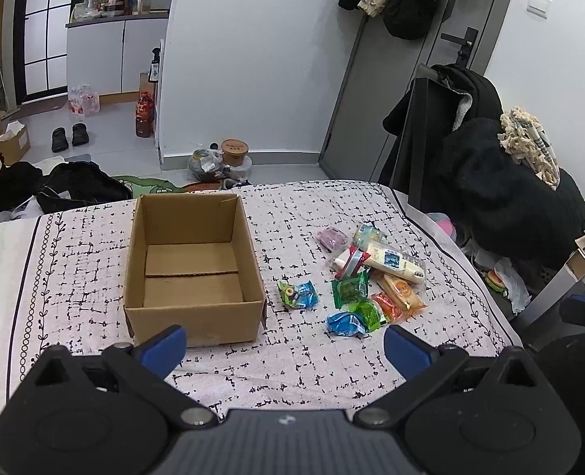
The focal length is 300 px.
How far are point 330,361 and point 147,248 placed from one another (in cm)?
32.8

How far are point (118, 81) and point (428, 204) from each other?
96.17 inches

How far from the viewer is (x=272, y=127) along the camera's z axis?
1.556 metres

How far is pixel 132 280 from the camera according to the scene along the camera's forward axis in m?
0.315

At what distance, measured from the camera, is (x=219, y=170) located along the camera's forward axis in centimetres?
139.4

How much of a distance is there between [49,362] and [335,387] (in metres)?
0.347

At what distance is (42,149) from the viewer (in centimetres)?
137.0

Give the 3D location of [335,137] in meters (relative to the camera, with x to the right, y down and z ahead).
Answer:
(0.245, -0.567, 1.645)

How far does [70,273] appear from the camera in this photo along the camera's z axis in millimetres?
382

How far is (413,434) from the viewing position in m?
0.049

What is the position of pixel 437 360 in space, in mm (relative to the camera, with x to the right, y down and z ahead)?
(45, 37, 80)

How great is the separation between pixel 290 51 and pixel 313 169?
0.713 m

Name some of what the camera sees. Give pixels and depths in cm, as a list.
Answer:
- blue packet (344, 323): 40.2 cm
- long white packet (395, 262): 48.5 cm
- patterned bedspread (289, 370): 35.6 cm
- blue-green packet (299, 295): 42.9 cm
- empty brown cardboard box (191, 309): 28.9 cm
- paper tub (235, 151): 140.1 cm

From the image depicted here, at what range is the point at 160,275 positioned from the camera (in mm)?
414

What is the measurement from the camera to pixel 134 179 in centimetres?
132.7

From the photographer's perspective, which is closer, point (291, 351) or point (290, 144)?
point (291, 351)

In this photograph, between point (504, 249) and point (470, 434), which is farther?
point (504, 249)

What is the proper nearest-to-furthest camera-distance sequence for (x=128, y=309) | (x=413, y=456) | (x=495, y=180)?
(x=413, y=456) → (x=128, y=309) → (x=495, y=180)
